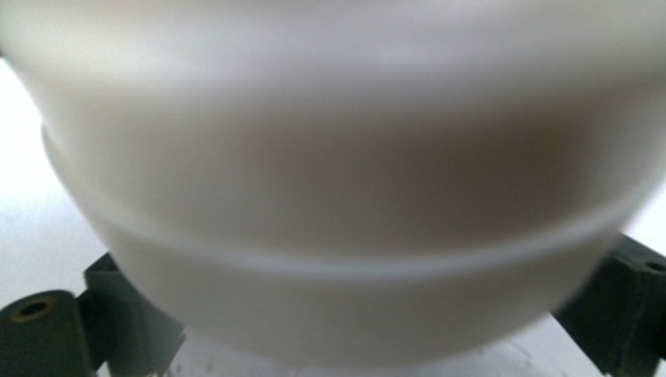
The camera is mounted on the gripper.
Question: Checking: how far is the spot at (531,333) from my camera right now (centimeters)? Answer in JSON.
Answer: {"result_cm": 10.2}

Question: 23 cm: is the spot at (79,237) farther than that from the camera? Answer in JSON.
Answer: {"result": false}

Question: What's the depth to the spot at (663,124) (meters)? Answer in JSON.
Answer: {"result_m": 0.208}

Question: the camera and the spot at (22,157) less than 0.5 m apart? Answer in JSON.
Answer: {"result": true}

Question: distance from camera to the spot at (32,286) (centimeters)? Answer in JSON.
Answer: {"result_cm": 14.2}

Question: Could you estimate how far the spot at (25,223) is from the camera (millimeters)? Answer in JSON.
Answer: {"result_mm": 167}

